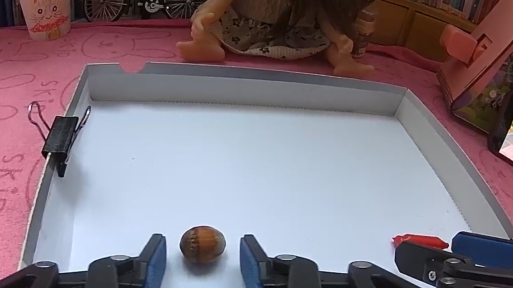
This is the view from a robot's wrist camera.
Prompt: Suppose I mirror this picture across its vertical axis. Would the black binder clip then appear on the right or left?
Response: right

Prompt: Would the black binder clip have to move rightward in the picture to reach its centre?
Response: yes

